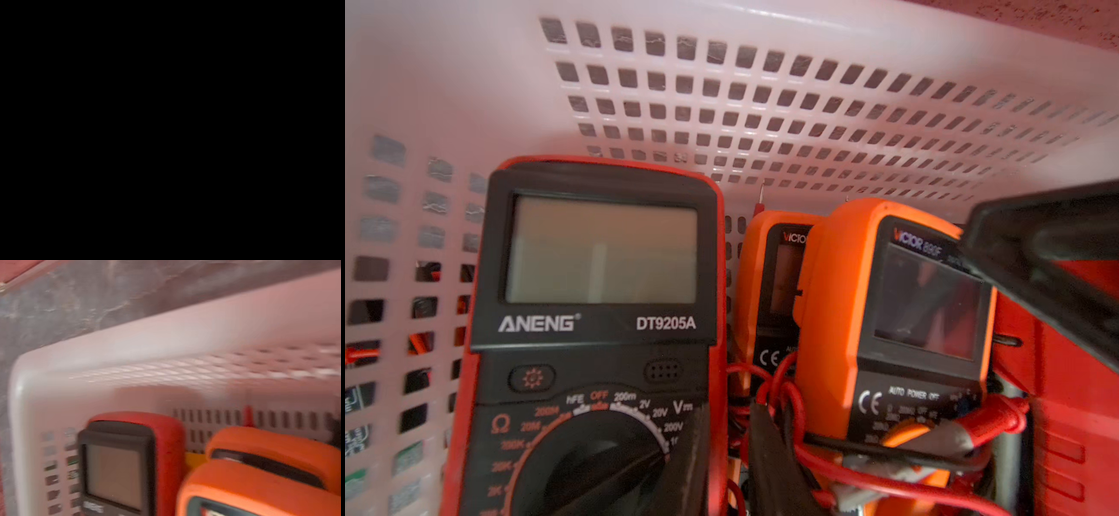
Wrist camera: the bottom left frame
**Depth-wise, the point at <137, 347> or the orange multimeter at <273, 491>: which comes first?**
The orange multimeter at <273, 491>.

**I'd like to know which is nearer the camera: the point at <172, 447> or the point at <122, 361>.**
The point at <122, 361>.

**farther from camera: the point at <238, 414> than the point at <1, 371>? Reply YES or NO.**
NO.

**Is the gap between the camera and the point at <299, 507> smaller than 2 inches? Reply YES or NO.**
NO.

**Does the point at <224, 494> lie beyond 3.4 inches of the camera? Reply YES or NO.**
YES.

